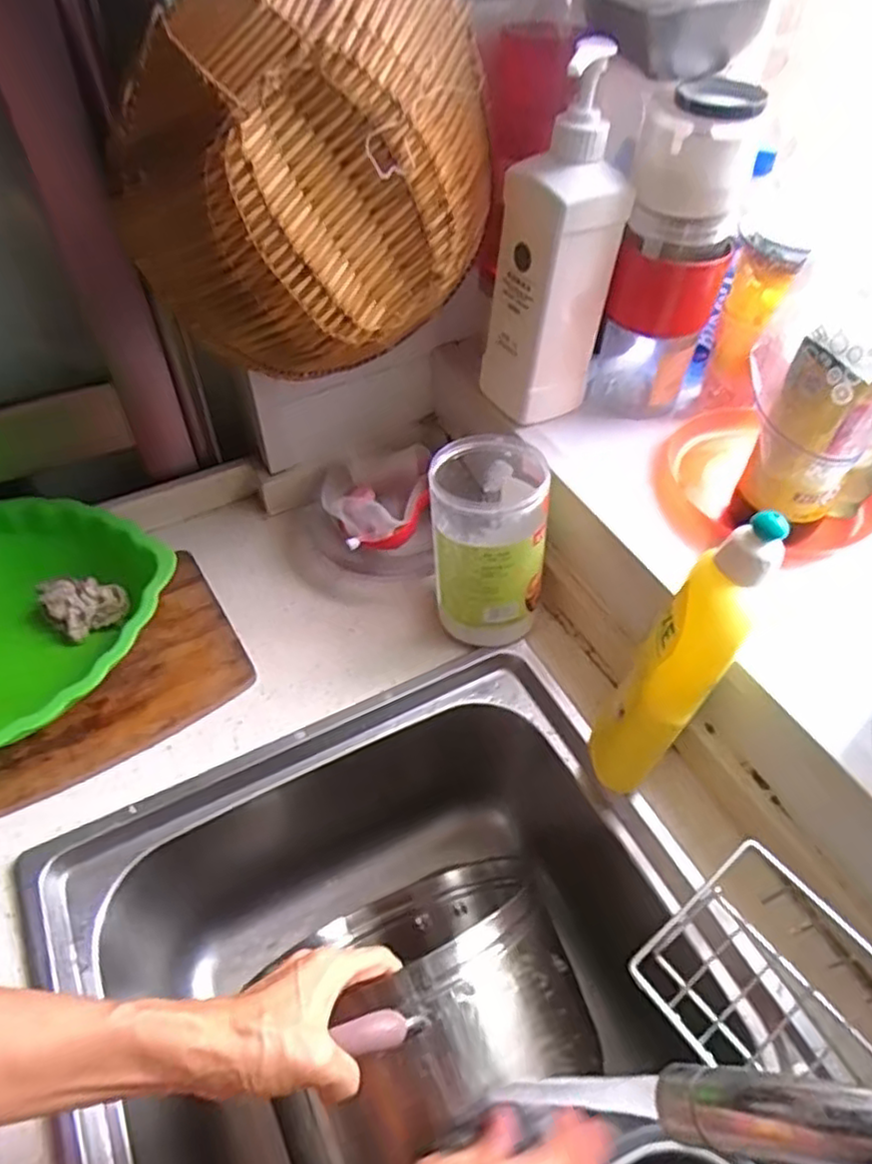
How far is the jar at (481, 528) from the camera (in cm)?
62.8
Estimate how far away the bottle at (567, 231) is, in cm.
58.0
